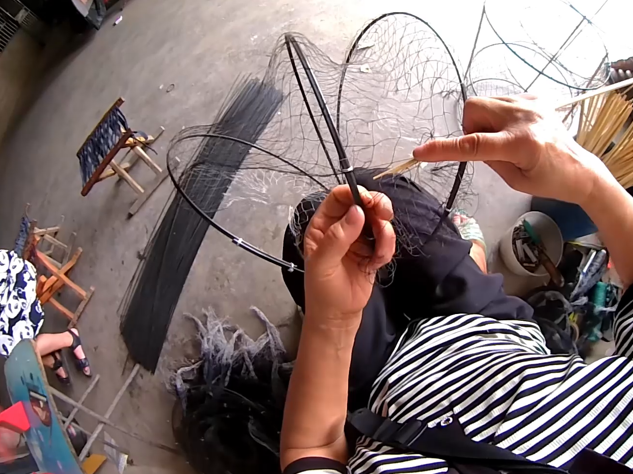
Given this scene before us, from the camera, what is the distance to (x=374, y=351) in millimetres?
430

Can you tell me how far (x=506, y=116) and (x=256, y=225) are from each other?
0.802 metres

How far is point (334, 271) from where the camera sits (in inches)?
9.48

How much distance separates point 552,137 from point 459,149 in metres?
0.074

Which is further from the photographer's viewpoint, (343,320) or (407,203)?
(407,203)

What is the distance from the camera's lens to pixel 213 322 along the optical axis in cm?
84.5

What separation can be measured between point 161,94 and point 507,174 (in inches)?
58.94

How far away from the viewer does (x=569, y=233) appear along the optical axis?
2.115 feet

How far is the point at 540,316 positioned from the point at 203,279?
101.2cm

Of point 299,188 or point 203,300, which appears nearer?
point 299,188

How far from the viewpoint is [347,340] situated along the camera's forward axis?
290 mm

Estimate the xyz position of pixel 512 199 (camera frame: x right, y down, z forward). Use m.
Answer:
(0.560, -0.108, 0.721)

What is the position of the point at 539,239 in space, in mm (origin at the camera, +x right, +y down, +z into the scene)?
(597, 8, 644)

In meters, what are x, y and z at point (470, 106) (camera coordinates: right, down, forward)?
(0.113, -0.098, 0.186)

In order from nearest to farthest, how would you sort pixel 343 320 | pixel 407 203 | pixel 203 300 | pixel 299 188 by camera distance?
pixel 343 320 < pixel 407 203 < pixel 299 188 < pixel 203 300

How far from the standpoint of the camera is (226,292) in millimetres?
888

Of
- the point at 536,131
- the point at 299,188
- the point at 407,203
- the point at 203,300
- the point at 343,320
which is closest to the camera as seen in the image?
the point at 536,131

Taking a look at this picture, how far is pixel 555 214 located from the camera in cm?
65.6

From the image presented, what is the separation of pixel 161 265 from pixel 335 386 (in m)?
0.850

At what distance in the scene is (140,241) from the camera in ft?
3.354

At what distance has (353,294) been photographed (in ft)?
0.889

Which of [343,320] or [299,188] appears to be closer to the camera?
[343,320]

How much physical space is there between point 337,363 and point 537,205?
2.470 ft
